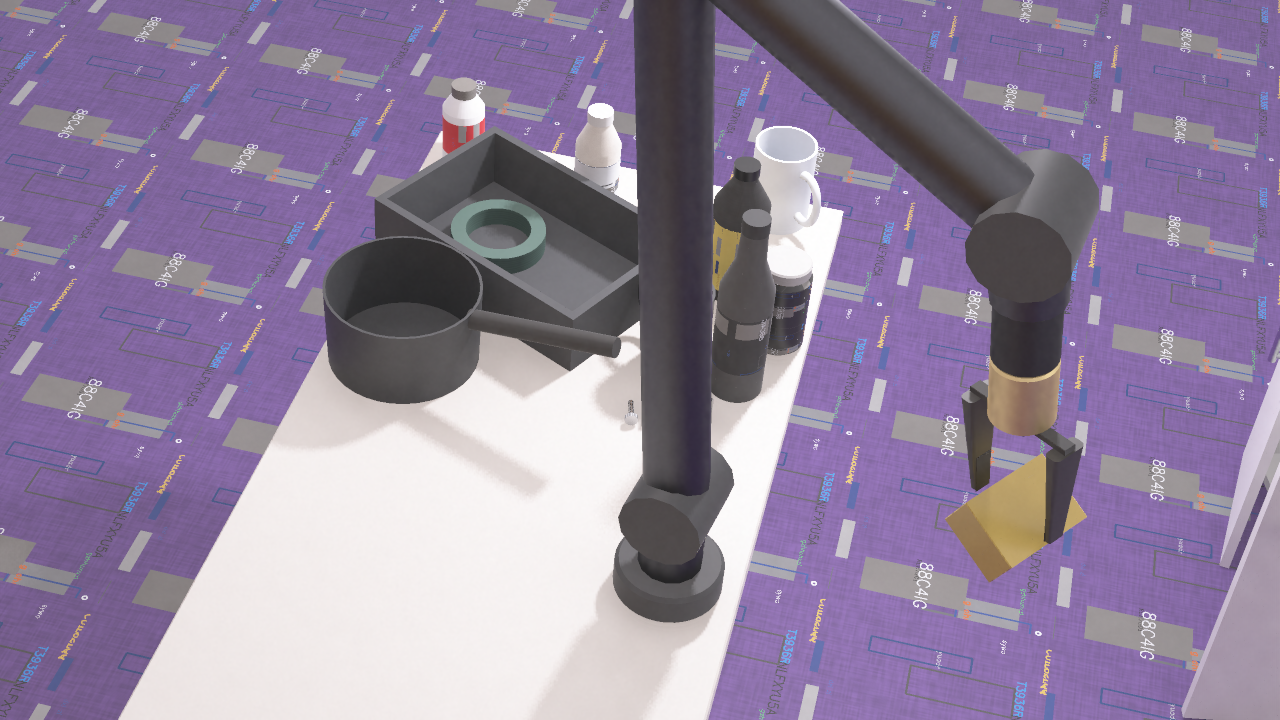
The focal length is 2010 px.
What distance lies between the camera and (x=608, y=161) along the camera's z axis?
2322 millimetres

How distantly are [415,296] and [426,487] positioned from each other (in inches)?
11.24

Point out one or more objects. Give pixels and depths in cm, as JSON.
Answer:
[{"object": "box", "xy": [1008, 520], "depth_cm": 171.2}, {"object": "bottle", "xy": [462, 115], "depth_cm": 240.6}]

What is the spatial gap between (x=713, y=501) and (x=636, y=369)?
14.17 inches

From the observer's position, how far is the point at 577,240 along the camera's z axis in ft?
7.75

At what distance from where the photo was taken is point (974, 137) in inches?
59.16

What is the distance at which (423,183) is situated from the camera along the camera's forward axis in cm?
232.1

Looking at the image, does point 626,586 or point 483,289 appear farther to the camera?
point 483,289

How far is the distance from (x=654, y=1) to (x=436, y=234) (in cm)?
76.4

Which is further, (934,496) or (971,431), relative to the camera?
(934,496)

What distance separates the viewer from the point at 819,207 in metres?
2.34

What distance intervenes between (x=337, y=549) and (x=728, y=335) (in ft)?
1.53

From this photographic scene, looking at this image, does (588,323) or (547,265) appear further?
(547,265)

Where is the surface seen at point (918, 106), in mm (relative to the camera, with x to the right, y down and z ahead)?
(207, -189, 1495)

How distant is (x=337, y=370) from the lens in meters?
2.15

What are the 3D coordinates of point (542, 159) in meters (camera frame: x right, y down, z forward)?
(-0.114, -0.235, 2.354)

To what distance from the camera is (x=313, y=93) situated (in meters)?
3.64

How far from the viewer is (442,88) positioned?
3681 millimetres
